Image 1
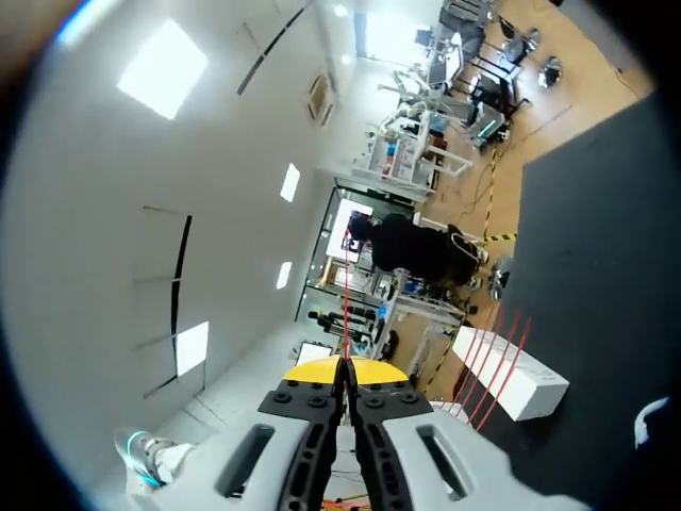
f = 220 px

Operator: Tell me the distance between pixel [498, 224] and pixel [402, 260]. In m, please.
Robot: ~1.04 m
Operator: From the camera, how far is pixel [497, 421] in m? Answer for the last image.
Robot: ~0.29 m
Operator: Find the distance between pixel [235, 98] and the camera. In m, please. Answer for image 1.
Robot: ~1.53 m
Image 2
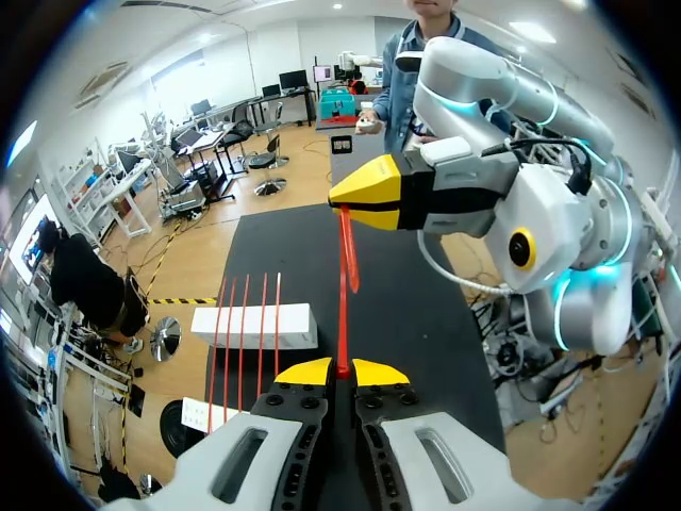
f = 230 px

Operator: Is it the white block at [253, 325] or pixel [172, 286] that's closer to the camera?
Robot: the white block at [253, 325]
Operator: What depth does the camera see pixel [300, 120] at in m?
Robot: ~3.96 m
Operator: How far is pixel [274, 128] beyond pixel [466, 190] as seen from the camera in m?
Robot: ~2.08 m
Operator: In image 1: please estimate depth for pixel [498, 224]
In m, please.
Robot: ~1.69 m
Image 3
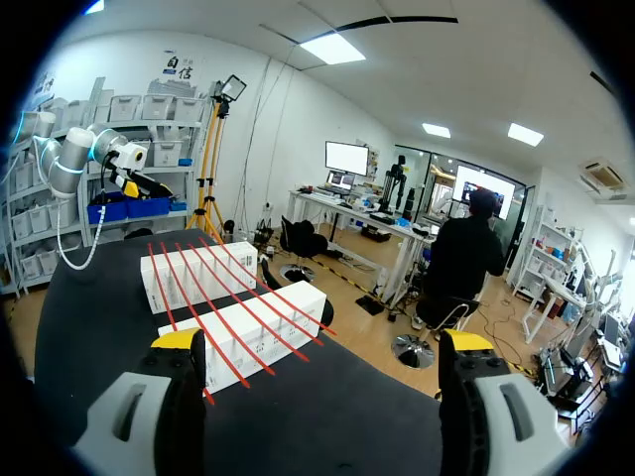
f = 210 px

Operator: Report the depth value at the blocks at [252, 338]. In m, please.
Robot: ~0.26 m
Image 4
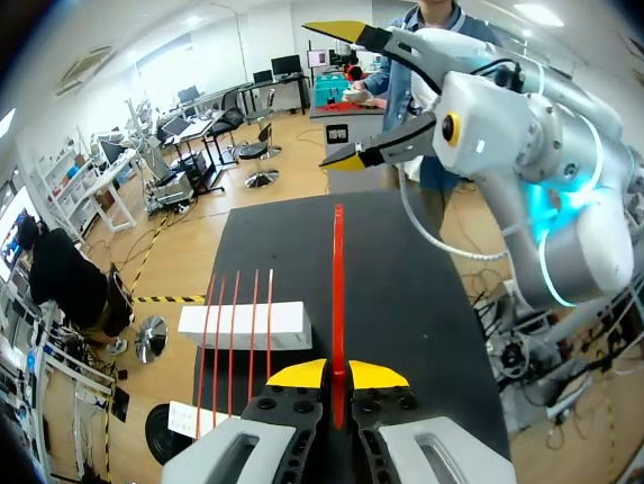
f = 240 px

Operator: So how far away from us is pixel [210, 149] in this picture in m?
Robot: ~3.34 m
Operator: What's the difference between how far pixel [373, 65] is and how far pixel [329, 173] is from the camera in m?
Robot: ~2.01 m
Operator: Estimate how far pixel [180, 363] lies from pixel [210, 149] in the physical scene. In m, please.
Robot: ~3.23 m
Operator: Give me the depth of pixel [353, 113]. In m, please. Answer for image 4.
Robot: ~1.51 m
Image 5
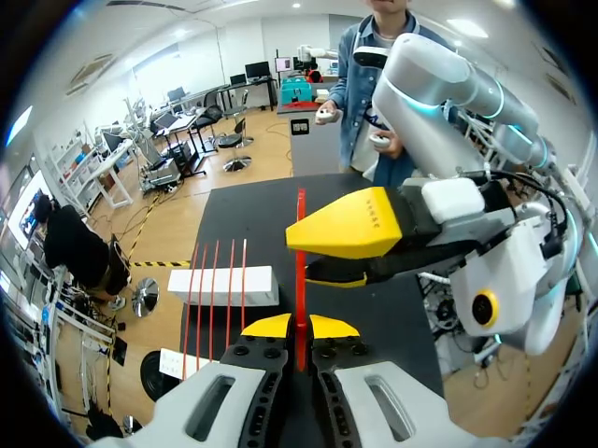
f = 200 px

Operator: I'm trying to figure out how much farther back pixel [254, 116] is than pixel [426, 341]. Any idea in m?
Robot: ~3.29 m
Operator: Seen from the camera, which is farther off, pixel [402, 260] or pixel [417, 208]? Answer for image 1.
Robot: pixel [417, 208]
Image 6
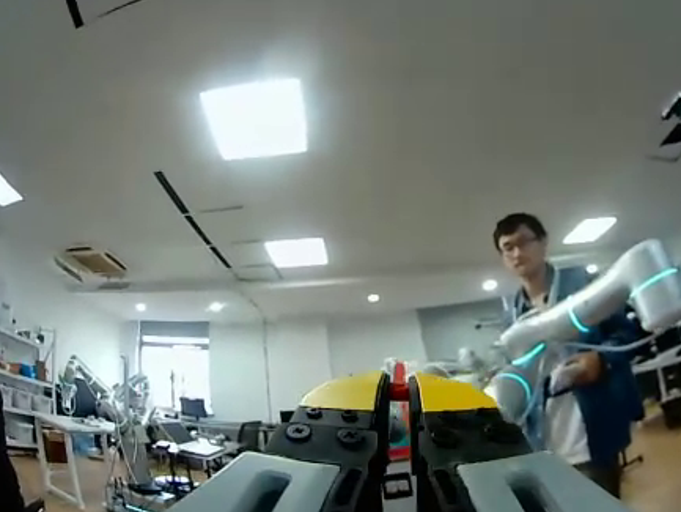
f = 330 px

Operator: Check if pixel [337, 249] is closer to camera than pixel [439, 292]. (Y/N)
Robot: Y
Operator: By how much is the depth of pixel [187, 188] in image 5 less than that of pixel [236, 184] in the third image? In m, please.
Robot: 0.36 m
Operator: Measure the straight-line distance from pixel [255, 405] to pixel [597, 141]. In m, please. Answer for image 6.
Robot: ~5.53 m
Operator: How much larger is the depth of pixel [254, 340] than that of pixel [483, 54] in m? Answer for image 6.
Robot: ~3.84 m
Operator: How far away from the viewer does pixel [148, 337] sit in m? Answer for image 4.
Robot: ~1.28 m
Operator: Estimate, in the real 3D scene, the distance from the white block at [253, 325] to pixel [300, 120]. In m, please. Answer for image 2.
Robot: ~4.78 m
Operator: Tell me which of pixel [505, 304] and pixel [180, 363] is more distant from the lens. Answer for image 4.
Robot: pixel [180, 363]
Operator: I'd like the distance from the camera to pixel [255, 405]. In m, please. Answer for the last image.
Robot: ~4.81 m
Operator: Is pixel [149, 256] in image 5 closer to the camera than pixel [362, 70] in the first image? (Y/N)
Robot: Y
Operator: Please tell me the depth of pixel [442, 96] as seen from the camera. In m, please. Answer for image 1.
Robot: ~1.95 m
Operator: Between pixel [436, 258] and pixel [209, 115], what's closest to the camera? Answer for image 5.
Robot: pixel [436, 258]
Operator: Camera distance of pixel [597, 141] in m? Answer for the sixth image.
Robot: ~1.96 m
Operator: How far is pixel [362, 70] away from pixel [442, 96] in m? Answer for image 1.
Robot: ~3.82 m
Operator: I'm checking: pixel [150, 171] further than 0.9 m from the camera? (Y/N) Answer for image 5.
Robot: Y
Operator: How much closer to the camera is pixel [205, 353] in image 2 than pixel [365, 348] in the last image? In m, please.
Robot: 3.75 m
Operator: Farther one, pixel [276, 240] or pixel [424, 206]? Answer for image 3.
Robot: pixel [424, 206]
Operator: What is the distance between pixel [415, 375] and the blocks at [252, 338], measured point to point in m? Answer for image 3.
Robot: ~1.38 m
